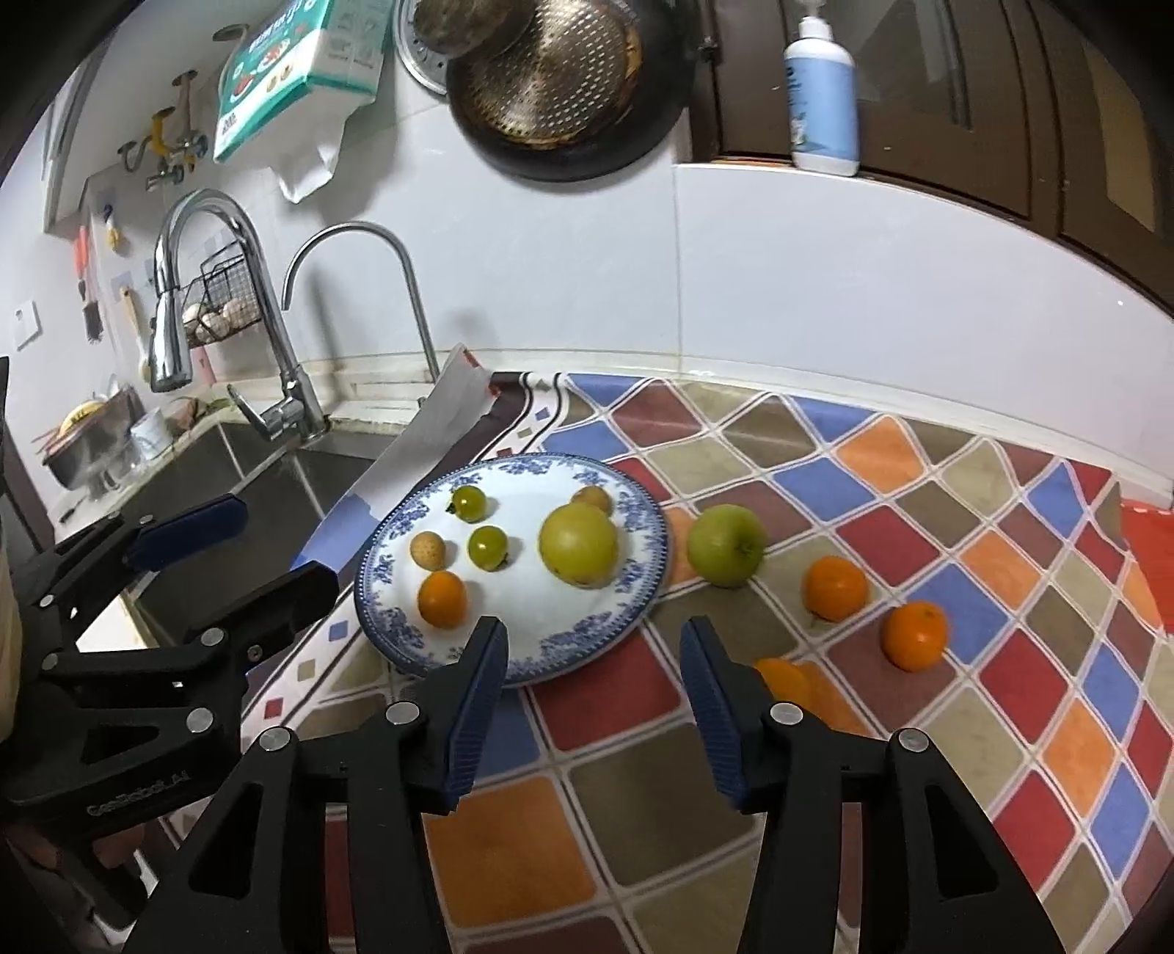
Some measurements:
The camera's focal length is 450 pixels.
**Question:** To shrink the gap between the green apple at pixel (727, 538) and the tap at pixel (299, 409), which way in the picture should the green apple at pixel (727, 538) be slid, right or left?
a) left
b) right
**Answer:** a)

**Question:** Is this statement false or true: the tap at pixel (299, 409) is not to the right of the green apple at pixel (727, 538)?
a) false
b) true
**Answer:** b)

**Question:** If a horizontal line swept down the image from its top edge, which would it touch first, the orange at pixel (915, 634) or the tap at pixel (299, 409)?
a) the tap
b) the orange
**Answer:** a)

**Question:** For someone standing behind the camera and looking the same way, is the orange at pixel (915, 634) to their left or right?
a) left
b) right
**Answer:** b)

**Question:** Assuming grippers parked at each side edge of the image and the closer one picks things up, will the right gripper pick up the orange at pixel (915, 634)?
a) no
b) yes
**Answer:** b)

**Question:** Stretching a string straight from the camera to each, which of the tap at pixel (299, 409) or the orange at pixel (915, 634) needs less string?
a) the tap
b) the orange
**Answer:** b)

